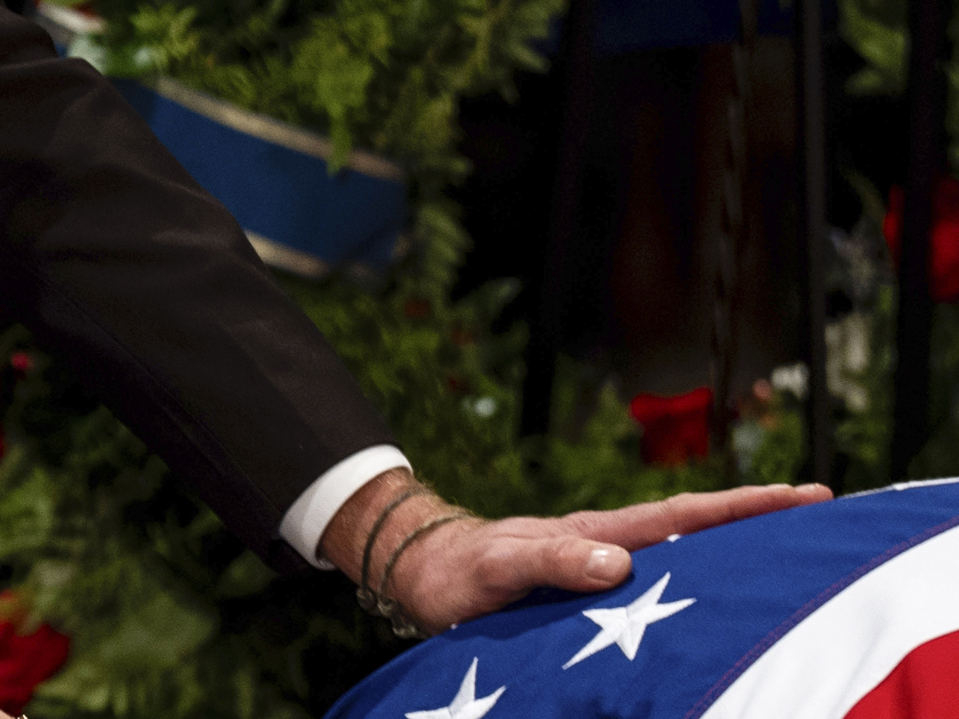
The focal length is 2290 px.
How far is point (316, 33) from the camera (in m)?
1.525
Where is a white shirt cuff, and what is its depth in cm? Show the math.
Pixel: (333, 499)
Edge pixels: (289, 547), (388, 444)
Apparent span = sqrt((388 - 289)^2 + (547 - 444)^2) = 143 px
Real span: about 7.5 cm
Distance = focal length * real span / apparent span = 2290 * 7.5 / 143 = 120.1 cm
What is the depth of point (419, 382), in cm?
158.1
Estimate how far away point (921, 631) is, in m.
0.920
